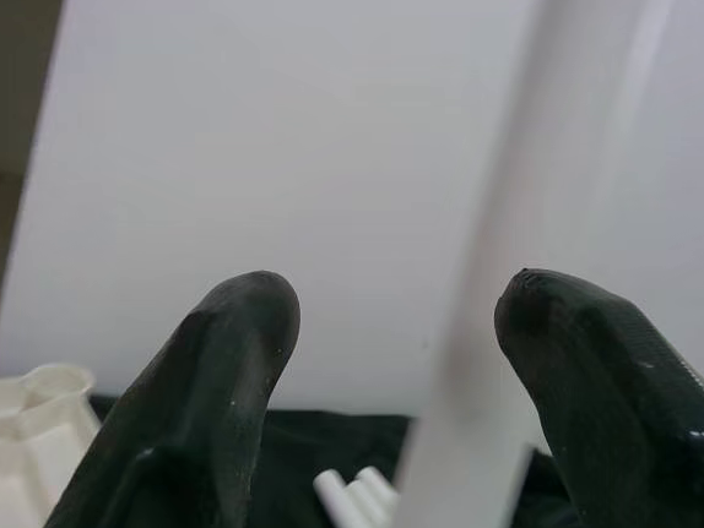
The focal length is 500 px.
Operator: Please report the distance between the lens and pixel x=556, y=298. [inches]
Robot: 3.2 inches
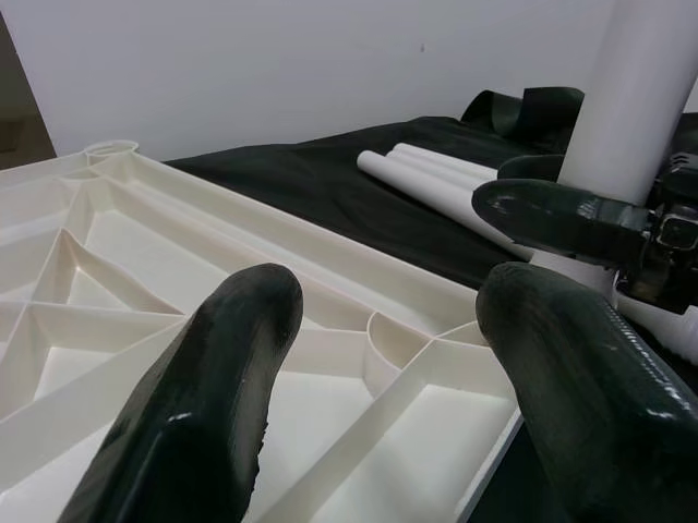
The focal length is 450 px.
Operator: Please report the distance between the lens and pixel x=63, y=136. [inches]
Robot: 17.0 inches
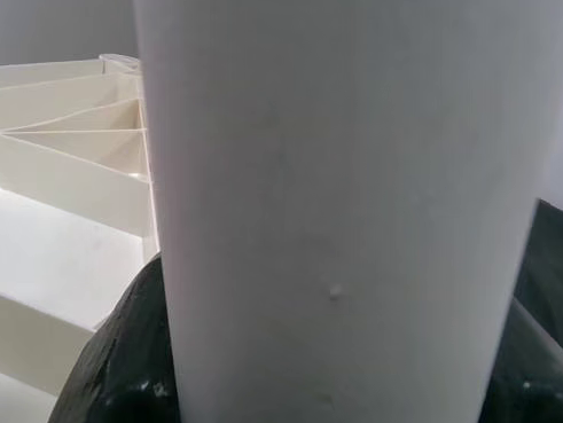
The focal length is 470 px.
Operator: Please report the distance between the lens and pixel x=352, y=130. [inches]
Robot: 1.9 inches
